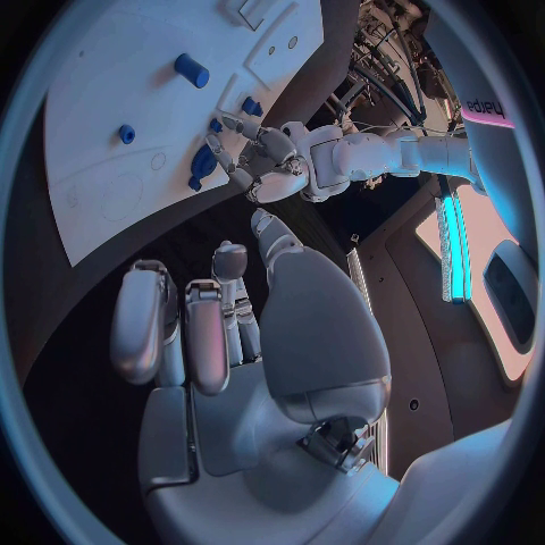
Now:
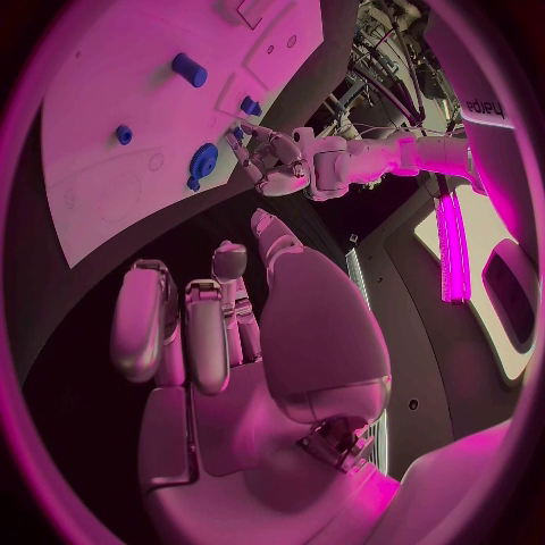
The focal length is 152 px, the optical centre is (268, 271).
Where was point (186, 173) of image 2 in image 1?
[188, 172]
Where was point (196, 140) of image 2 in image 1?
[198, 140]
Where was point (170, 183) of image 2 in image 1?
[172, 182]
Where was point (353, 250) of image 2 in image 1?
[354, 250]
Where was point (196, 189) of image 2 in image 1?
[198, 188]
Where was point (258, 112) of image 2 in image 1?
[259, 113]
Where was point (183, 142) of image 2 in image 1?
[185, 142]
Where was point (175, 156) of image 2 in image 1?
[177, 156]
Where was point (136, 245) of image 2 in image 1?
[138, 244]
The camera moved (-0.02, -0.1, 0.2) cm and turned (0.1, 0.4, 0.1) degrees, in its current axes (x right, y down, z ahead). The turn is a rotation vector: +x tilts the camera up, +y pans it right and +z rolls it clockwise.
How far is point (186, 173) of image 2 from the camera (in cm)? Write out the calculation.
Same point in image 1: (188, 172)
Lens distortion: too large to triangulate
Depth ≈ 23.2 cm
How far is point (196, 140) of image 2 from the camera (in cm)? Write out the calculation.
Same point in image 1: (198, 140)
Lens distortion: too large to triangulate
Depth ≈ 19.4 cm
